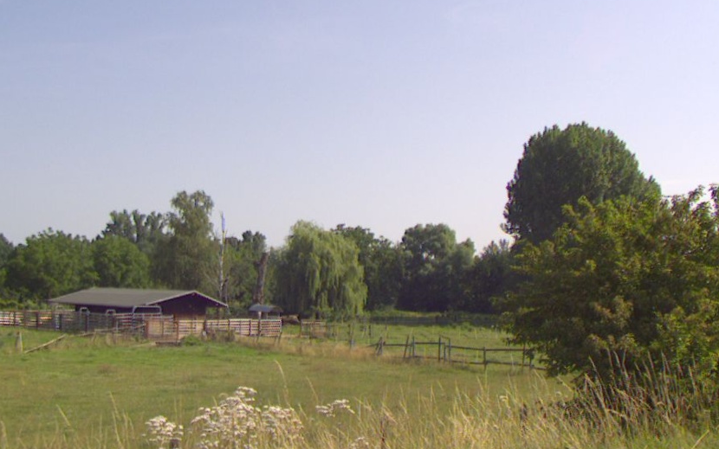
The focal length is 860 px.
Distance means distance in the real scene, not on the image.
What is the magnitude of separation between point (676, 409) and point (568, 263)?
2.62 metres

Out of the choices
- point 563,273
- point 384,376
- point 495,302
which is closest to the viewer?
point 563,273

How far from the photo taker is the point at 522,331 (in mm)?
13994

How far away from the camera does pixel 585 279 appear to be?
13.7 meters

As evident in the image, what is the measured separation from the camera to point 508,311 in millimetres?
14808

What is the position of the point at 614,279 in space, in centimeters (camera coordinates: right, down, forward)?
(377, 84, 1346)

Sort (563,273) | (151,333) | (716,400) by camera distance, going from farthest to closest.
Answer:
(151,333), (563,273), (716,400)

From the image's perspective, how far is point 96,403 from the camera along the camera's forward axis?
2476 cm

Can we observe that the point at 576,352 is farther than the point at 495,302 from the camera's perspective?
No

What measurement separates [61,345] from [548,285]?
45.9 meters

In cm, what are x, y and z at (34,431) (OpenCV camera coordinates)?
(-771, 472, 1931)

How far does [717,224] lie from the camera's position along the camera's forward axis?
13727 millimetres

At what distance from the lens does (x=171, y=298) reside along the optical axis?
72863 mm

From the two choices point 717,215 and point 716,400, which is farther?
point 717,215

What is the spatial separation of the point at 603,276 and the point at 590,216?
1.37m

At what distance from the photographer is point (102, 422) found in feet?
68.5

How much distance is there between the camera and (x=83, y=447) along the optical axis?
1714 cm

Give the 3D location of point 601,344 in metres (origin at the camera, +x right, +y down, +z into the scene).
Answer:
(3.24, 1.60, 12.09)

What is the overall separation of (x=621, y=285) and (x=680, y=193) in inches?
64.7

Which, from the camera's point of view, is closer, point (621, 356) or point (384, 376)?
point (621, 356)

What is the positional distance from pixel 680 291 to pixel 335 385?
20395 millimetres

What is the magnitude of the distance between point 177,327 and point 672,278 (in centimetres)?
5423

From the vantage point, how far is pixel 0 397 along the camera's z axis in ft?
85.1
